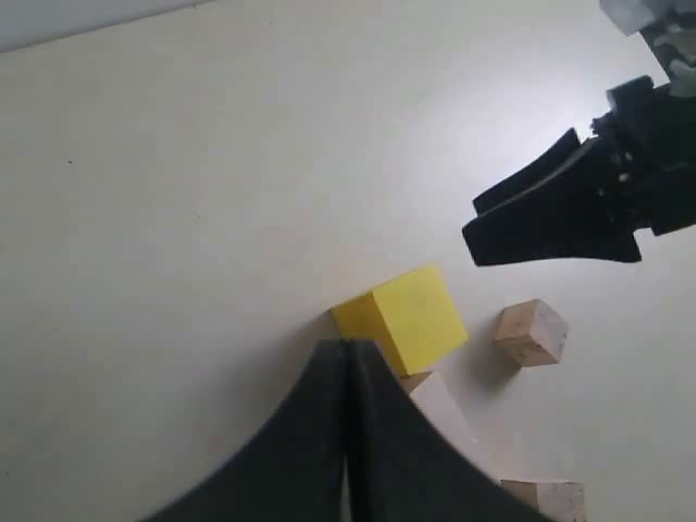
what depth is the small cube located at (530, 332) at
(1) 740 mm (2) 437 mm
(2) 437 mm
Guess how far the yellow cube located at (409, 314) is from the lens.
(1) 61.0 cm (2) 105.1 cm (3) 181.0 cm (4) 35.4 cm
(4) 35.4 cm
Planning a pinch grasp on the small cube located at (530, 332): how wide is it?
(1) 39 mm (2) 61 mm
(2) 61 mm
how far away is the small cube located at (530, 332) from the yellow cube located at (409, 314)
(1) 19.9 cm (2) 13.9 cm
(2) 13.9 cm
